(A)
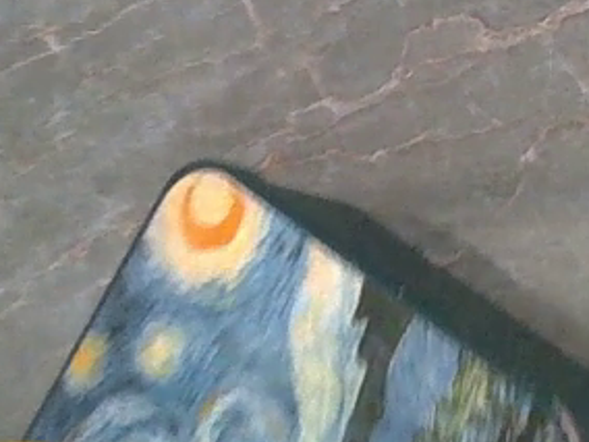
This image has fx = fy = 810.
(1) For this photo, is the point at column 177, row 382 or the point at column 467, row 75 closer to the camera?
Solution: the point at column 177, row 382
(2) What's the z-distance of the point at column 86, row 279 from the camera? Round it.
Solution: 34 cm
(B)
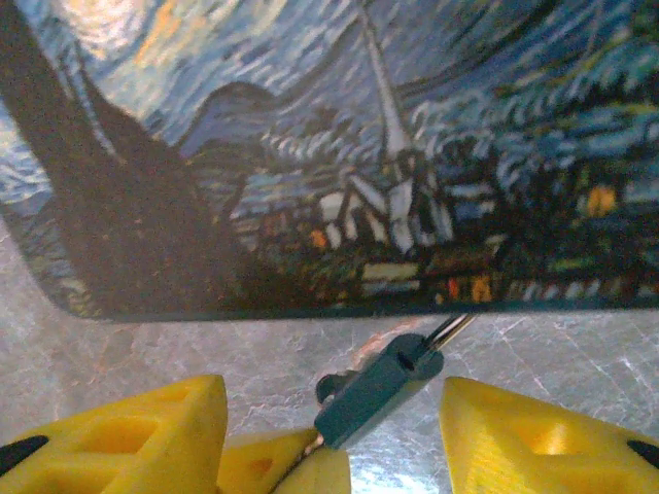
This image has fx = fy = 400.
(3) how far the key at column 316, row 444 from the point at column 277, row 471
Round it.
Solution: 1 cm
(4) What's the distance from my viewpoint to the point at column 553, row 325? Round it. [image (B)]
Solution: 13 cm
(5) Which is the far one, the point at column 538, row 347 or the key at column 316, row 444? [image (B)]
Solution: the point at column 538, row 347
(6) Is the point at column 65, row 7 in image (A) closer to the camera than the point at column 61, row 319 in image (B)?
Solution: no
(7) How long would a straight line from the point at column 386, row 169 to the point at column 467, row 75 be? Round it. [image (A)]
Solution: 4 cm
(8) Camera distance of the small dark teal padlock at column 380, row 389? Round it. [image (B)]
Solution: 8 cm
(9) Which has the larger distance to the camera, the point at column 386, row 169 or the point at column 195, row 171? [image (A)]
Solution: the point at column 386, row 169
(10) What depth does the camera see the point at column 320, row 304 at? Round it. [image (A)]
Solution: 20 cm
